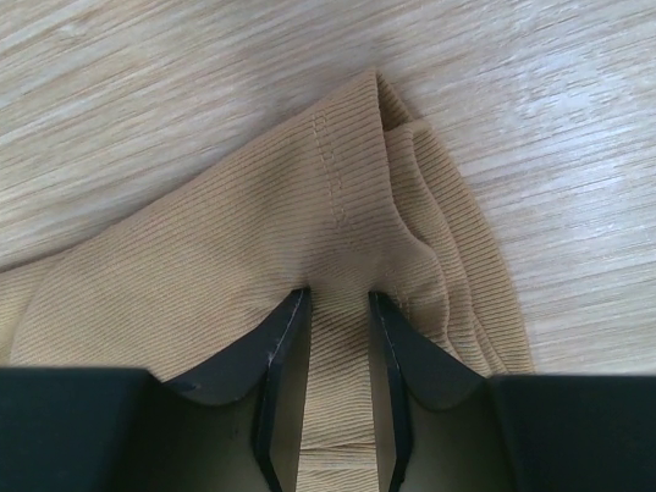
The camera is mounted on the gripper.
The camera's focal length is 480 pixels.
How far are the surface at (x=604, y=264) and the surface at (x=94, y=352) from each other? roughly 0.172 metres
How far are the surface at (x=61, y=111) and the surface at (x=180, y=324) from each other? roughly 0.077 metres
How far are the surface at (x=556, y=293) and the surface at (x=25, y=285) from each other? roughly 0.179 metres
From this vantage point, how far off is the surface at (x=94, y=352)? roughly 0.174 metres
Where along the depth axis is the surface at (x=126, y=73), counting from the camera? roughly 0.139 metres
